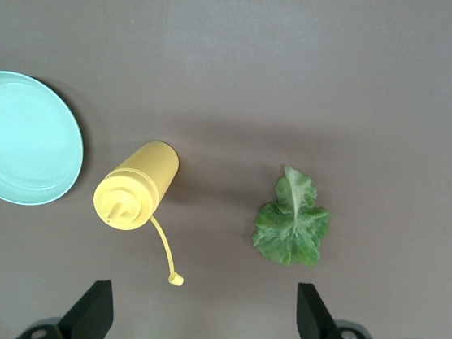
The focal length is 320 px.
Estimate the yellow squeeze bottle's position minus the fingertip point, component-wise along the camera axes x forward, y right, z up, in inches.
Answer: (5.8, -3.5, 1.5)
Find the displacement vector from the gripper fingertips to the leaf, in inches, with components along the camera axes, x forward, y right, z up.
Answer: (12.6, 4.2, -0.7)
